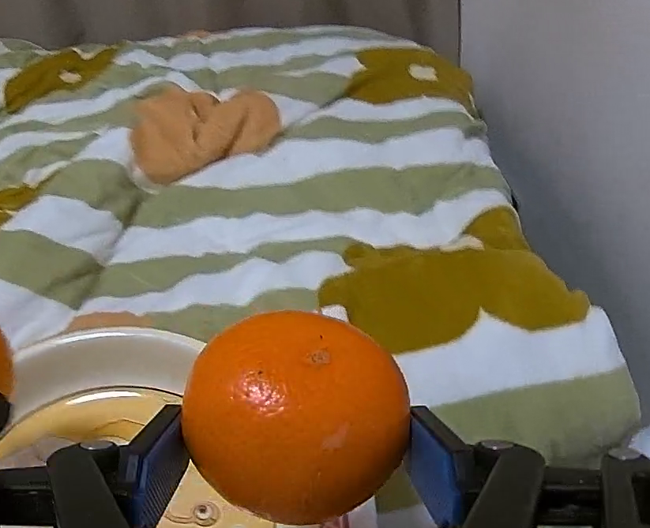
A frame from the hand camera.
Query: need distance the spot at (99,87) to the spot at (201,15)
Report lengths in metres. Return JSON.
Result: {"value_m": 0.387}
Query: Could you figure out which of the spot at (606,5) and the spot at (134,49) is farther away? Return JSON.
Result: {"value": "spot at (134,49)"}
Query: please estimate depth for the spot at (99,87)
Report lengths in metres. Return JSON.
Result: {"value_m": 0.969}
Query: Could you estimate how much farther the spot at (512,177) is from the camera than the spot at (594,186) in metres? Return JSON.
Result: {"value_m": 0.273}
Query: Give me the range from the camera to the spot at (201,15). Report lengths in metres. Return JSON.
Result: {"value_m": 1.239}
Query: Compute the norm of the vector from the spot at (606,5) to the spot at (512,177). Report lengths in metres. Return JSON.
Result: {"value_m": 0.438}
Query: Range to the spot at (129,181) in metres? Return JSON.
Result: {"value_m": 0.732}
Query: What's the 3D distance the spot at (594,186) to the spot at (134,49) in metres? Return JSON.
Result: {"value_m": 0.849}
